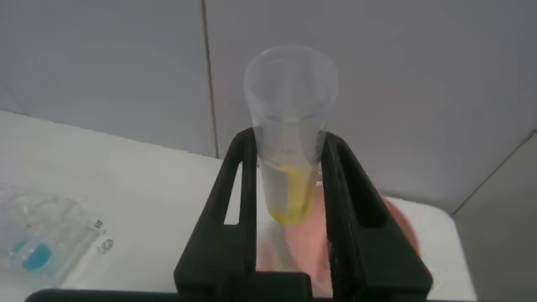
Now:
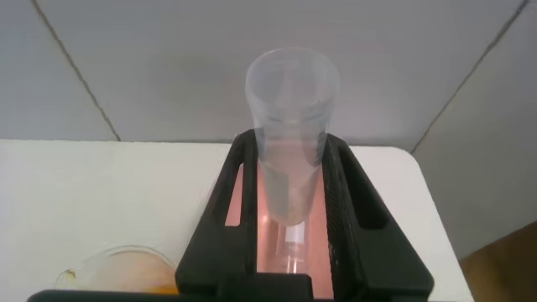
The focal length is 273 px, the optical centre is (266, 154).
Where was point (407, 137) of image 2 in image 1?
[449, 200]
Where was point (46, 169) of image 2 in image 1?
[167, 169]
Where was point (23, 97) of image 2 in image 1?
[170, 118]
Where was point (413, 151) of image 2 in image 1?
[453, 213]
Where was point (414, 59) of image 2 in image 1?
[458, 141]
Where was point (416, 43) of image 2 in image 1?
[460, 130]
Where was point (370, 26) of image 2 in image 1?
[426, 113]
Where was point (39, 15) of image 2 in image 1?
[208, 74]
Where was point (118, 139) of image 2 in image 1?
[218, 158]
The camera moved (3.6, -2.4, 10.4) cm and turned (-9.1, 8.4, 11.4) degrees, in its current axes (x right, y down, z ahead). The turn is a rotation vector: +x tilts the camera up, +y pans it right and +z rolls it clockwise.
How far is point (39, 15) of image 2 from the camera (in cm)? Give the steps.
Same point in image 1: (208, 74)
Lens distortion: small
Corrected for the turn = (208, 74) rotated by (9.1, -8.4, -11.4) degrees = (138, 38)
Shift in x = 138 - 39 = 99 px
Pixels from centre = 138 - 266 = -128 px
Depth = (focal length · move right - pixels from centre · move ahead) / shift = (273 · 3.6 - (-128) · 10.4) / 99 = (982.8 - (-1331.2)) / 99 = 2314 / 99 = 23.4 cm
